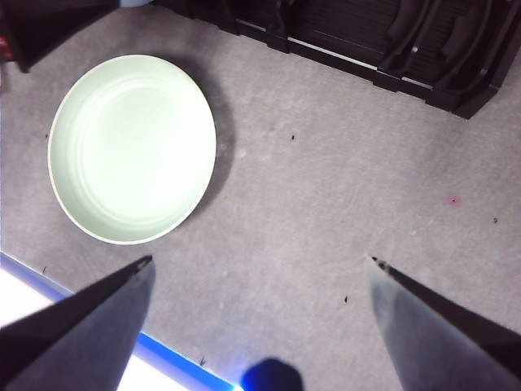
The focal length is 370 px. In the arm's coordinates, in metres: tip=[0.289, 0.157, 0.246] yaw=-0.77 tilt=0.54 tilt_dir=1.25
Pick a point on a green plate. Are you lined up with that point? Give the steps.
Green plate: at (131, 147)
Going straight down, the gripper lands at: (323, 247)
Gap right in the picture ≈ -0.215 m
Gap up in the picture ≈ 0.107 m
Picture right, in the arm's axes = (cos(yaw), sin(yaw)) = (cos(-0.77), sin(-0.77)) = (0.718, -0.696)
Picture up, in the arm's axes = (-sin(yaw), cos(yaw)) = (0.696, 0.718)
Move = gap right · picture right + gap up · picture up = -0.215 · (0.718, -0.696) + 0.107 · (0.696, 0.718) = (-0.080, 0.226) m
New position = tip + move = (0.289, 0.157) + (-0.080, 0.226) = (0.209, 0.383) m
Length of the move = √((-0.080)² + 0.226²) = 0.240 m
Lined up (within 0.02 m)? 0.240 ≥ 0.02, so no
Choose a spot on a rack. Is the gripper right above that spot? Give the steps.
Rack: at (383, 41)
Going straight down, the gripper lands at: (323, 247)
Gap right in the picture ≈ 0.056 m
Gap up in the picture ≈ 0.194 m
Picture right, in the arm's axes = (cos(yaw), sin(yaw)) = (cos(-0.77), sin(-0.77)) = (0.718, -0.696)
Picture up, in the arm's axes = (-sin(yaw), cos(yaw)) = (0.696, 0.718)
Move = gap right · picture right + gap up · picture up = 0.056 · (0.718, -0.696) + 0.194 · (0.696, 0.718) = (0.175, 0.100) m
New position = tip + move = (0.289, 0.157) + (0.175, 0.100) = (0.464, 0.257) m
Length of the move = √(0.175² + 0.100²) = 0.202 m
Lined up (within 0.02 m)? 0.202 ≥ 0.02, so no
